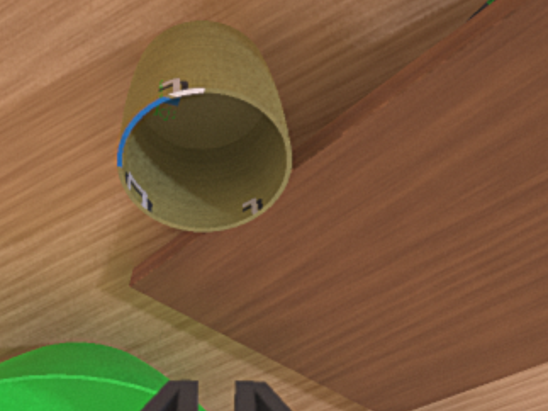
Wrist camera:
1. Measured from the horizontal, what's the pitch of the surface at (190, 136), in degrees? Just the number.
0
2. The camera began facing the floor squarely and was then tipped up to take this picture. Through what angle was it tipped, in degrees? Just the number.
39
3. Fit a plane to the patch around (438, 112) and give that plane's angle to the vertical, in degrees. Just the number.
75
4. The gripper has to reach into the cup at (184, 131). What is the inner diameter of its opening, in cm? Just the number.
4.6
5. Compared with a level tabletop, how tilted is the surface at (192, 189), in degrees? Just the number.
88
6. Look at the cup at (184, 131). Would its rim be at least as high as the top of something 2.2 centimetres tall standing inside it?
Yes.
